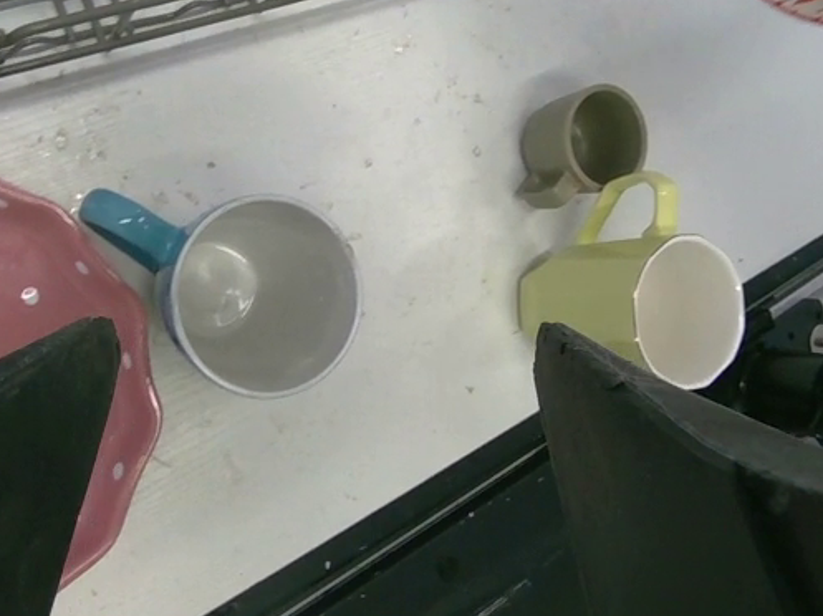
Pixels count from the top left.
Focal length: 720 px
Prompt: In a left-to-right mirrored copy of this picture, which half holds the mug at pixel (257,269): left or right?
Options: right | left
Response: right

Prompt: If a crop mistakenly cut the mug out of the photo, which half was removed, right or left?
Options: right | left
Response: left

